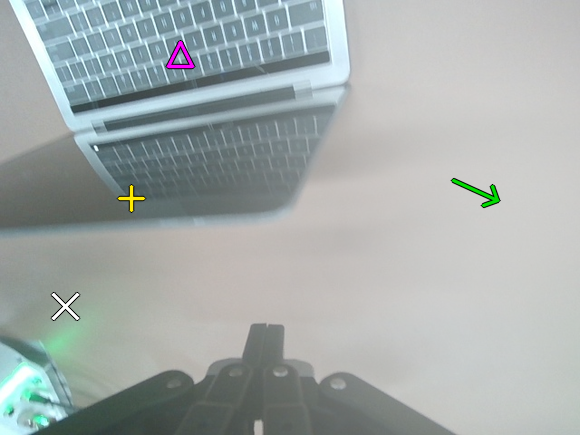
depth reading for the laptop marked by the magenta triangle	30.7 centimetres
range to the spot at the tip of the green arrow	30.0 centimetres
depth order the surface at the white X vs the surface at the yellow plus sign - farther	The surface at the white X
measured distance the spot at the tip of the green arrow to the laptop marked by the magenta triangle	30.4 centimetres
